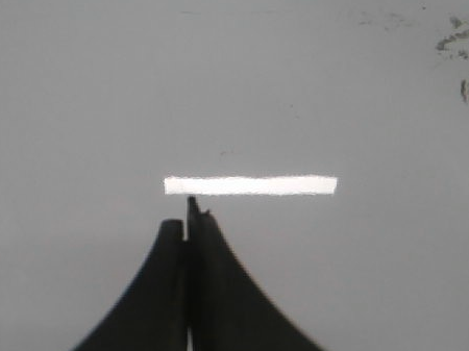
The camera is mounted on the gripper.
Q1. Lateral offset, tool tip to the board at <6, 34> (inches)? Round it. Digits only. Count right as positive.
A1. -5

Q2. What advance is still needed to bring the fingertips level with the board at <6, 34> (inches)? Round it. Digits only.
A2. 10

